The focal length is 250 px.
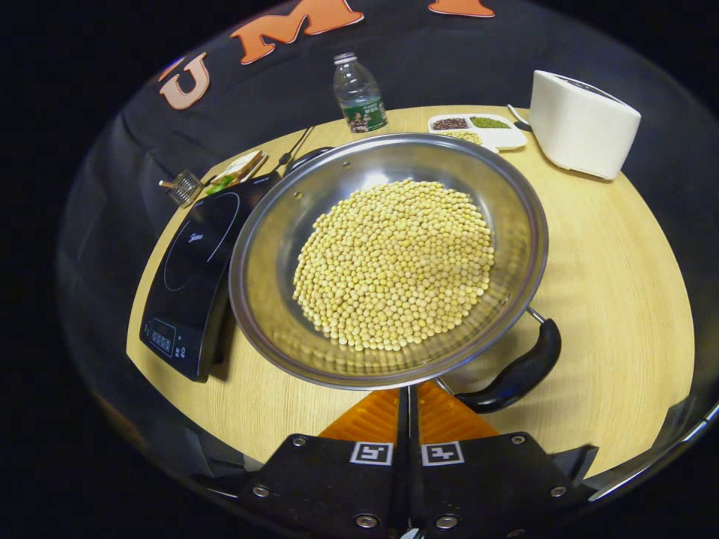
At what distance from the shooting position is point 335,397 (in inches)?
7.53

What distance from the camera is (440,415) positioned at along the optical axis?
8.5 centimetres

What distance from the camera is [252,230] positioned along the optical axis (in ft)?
0.714

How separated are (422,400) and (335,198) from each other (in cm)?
21.6

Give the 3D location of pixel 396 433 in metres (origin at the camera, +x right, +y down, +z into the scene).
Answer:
(0.012, 0.072, 0.076)

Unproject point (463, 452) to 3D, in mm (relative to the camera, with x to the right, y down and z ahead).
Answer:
(29, 64, 50)

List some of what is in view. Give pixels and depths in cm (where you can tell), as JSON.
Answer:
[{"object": "white toaster", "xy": [583, 123]}, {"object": "pot", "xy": [389, 258]}, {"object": "water bottle", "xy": [359, 93]}, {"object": "induction cooktop", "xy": [191, 275], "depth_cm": 28.2}, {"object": "table", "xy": [616, 284]}]

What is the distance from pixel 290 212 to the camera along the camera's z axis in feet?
0.782

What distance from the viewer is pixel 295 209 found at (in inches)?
9.43

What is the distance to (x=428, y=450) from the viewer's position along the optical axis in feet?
0.181

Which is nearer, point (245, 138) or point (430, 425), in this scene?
point (430, 425)

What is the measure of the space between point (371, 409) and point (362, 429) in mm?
17

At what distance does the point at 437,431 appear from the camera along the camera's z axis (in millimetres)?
73

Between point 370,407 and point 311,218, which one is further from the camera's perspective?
point 311,218

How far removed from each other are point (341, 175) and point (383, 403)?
0.228 metres

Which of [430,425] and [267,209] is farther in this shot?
[267,209]

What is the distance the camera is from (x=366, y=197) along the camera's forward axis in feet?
0.768
